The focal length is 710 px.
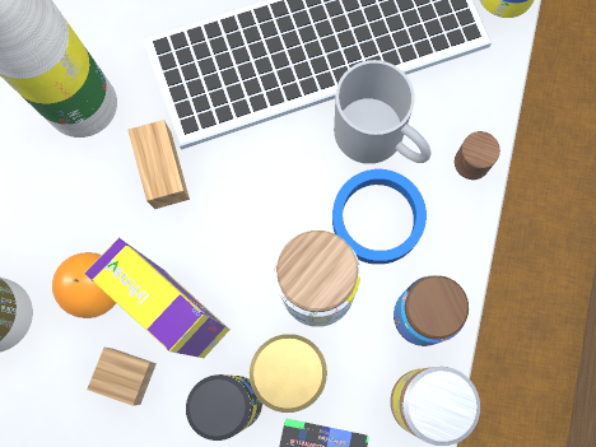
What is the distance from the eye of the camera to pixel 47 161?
773mm

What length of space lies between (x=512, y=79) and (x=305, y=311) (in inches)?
14.70

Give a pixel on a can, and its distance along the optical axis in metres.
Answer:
(288, 373), 0.597 metres

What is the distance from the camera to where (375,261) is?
721mm

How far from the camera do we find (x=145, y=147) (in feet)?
2.413

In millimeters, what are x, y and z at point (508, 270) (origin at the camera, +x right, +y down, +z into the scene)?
(413, 93, 1360)

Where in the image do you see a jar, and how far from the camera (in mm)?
(317,278), 593 mm

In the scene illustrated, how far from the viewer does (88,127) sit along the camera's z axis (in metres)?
0.759

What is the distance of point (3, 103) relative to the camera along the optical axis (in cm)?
78.9

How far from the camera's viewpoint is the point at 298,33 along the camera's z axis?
0.782 metres

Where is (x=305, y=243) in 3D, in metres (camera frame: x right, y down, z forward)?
(0.007, 0.018, 0.599)

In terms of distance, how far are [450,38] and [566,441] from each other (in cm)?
86.6

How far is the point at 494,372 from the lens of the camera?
4.327ft

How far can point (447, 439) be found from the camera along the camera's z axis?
1.904 ft
